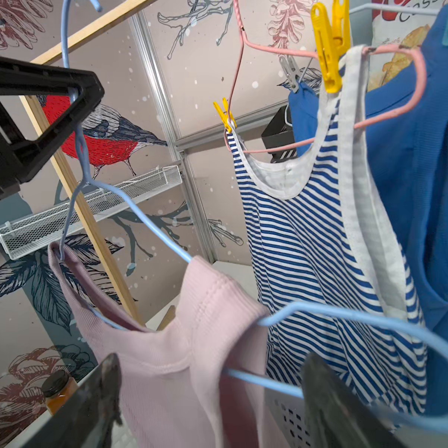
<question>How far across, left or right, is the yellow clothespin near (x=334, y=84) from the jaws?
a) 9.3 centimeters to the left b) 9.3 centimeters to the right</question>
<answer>b)</answer>
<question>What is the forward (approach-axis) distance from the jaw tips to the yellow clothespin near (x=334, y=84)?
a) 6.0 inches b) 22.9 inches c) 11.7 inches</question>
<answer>a)</answer>
